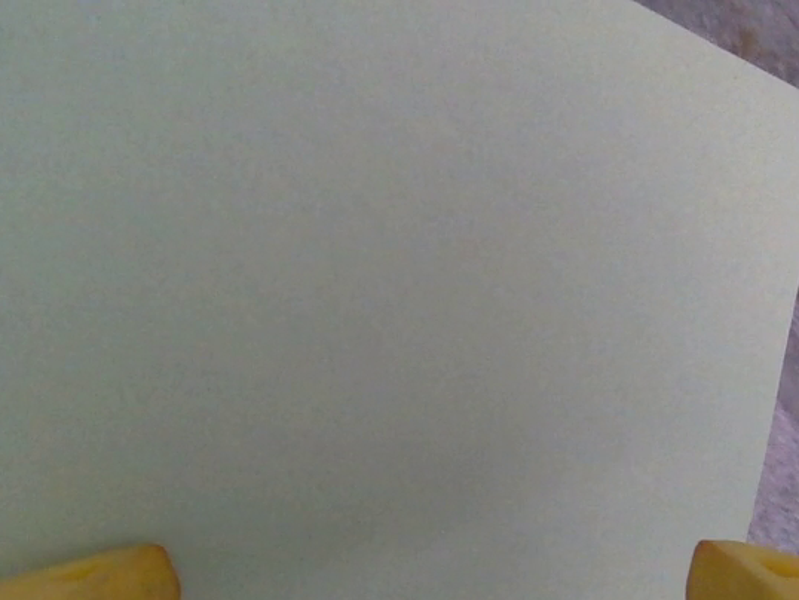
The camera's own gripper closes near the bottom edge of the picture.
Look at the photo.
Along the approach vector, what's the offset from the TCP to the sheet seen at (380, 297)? 1.1 inches.
